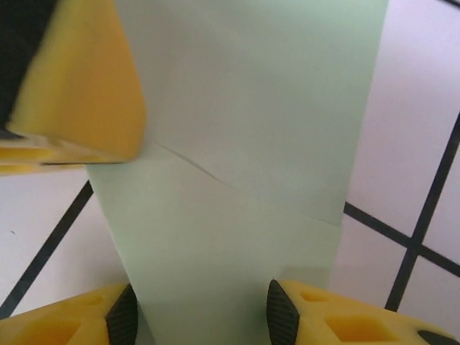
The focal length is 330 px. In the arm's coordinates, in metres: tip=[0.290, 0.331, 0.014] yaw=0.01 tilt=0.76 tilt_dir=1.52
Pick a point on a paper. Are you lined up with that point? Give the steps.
Paper: at (255, 67)
Going straight down, the gripper lands at: (201, 298)
Gap right in the image ~ 0.021 m
Gap up in the image ~ 0.079 m
Image right, in the arm's axes = (cos(yaw), sin(yaw)) = (cos(0.01), sin(0.01)) = (1.000, 0.010)
Image up, in the arm's axes = (-sin(yaw), cos(yaw)) = (-0.010, 1.000)
Move = gap right * image right + gap up * image up = 0.021 * (1.000, 0.010) + 0.079 * (-0.010, 1.000) = (0.020, 0.079) m
Target = tip + move = (0.290, 0.331) + (0.020, 0.079) = (0.310, 0.410) m
Distance to move = sqrt(0.020**2 + 0.079**2) = 0.081 m
Lined up (within 0.02 m)? 0.081 >= 0.02, so no
